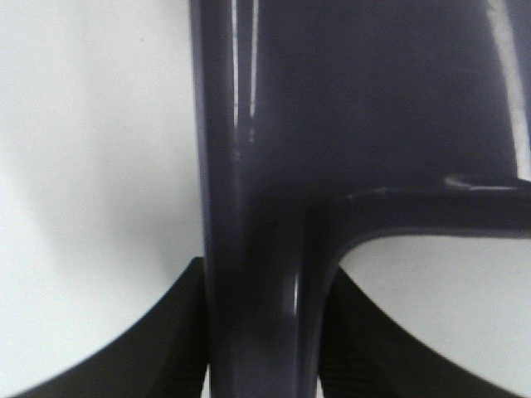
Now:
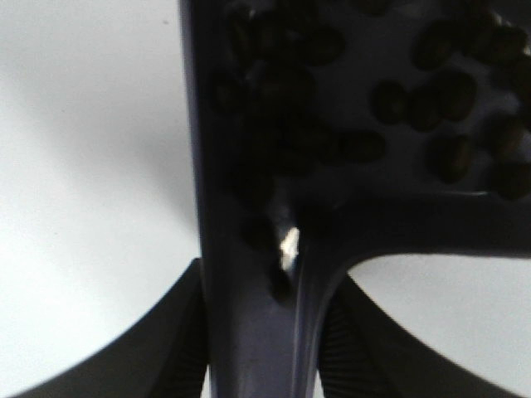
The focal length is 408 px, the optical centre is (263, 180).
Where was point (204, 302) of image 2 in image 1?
on the gripper
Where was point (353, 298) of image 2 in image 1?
on the gripper
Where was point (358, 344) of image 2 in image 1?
on the gripper
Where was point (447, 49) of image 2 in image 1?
out of view
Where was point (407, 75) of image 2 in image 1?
out of view
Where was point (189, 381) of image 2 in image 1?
on the gripper
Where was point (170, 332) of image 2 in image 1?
on the gripper
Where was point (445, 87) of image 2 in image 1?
out of view
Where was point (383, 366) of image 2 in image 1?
on the gripper
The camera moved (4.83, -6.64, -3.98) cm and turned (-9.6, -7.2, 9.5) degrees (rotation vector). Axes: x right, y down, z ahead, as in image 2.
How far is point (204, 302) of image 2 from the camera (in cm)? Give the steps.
Same point in image 1: it moves with the camera, so can't triangulate
Depth by eye ≈ 10.2 cm
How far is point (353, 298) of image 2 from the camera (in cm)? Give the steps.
Same point in image 1: it moves with the camera, so can't triangulate
Depth by eye ≈ 9.4 cm
